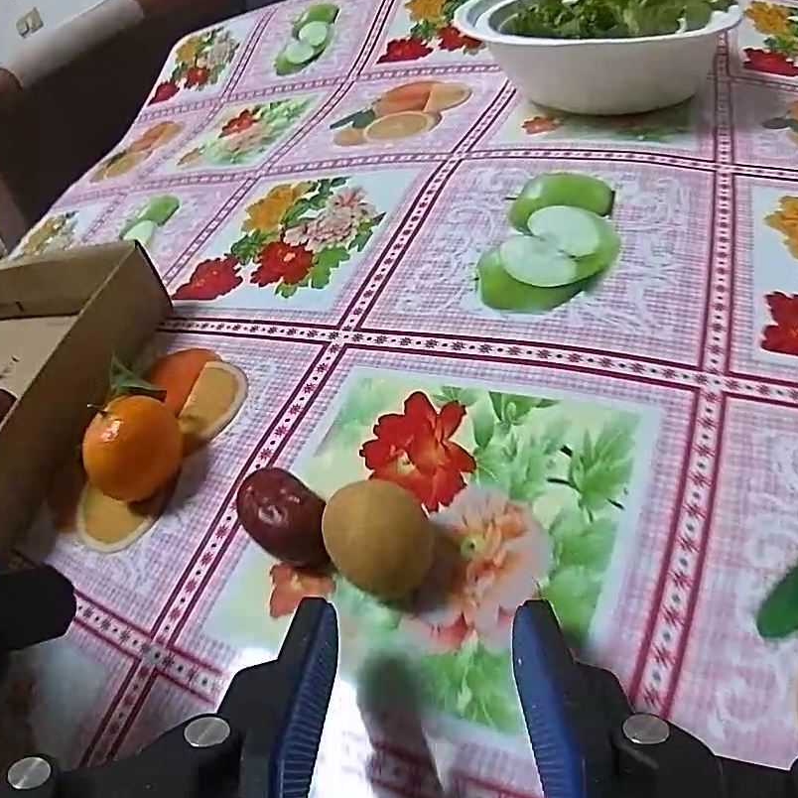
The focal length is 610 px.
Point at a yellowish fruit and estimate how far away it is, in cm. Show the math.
Location: (380, 538)
Opposite edges: (338, 490), (419, 583)
Size in pixels = sqrt((419 - 338)^2 + (583 - 490)^2) = 123 px
True size: about 2.8 cm
Distance from the camera = focal length * true size / size in pixels = 610 * 2.8 / 123 = 13.9 cm
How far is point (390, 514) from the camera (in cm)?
13.4
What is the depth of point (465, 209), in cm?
23.5
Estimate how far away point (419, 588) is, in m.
0.14
